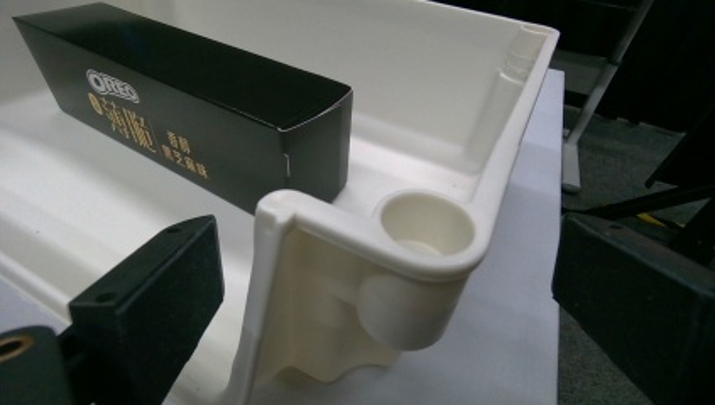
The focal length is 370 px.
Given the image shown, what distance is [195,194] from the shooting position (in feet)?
0.594

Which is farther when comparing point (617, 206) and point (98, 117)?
point (617, 206)

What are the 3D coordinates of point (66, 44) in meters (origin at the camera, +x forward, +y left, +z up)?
(0.177, 0.142, 0.077)

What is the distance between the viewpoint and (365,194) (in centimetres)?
19.5

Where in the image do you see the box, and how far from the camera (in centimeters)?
(183,108), 15.4 centimeters

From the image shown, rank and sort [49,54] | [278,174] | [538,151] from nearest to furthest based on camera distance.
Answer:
[278,174] → [49,54] → [538,151]

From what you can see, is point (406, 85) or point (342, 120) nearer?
point (342, 120)

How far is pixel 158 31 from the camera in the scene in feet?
0.630

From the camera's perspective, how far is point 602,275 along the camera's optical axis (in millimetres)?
77

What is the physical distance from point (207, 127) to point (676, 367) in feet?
0.522

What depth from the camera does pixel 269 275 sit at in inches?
2.54

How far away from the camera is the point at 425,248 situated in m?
0.073

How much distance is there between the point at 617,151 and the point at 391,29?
1.971m

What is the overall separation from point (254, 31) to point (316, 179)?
0.163 m

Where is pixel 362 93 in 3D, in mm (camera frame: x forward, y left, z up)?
(250, -3, 74)

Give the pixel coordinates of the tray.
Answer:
(421, 245)

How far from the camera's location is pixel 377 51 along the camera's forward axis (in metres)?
0.231

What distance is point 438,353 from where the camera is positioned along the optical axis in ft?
0.436

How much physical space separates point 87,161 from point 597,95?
6.004ft
